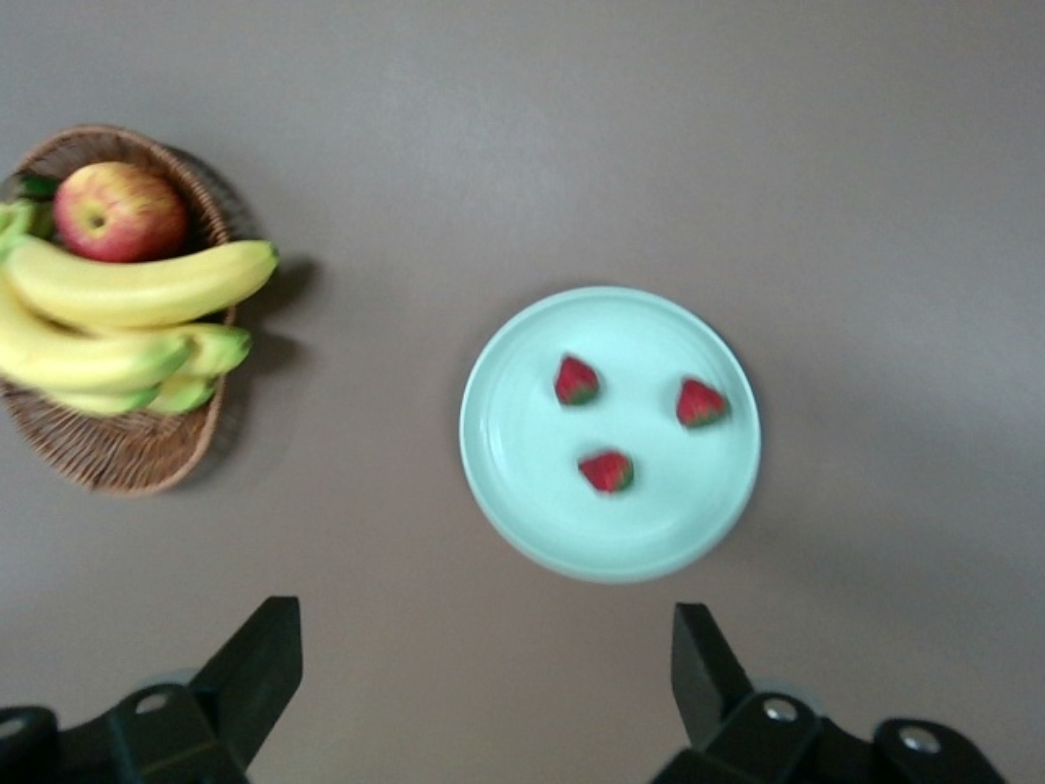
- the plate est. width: 0.20 metres
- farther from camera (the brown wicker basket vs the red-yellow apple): the brown wicker basket
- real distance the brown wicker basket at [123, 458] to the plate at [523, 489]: 0.34 metres
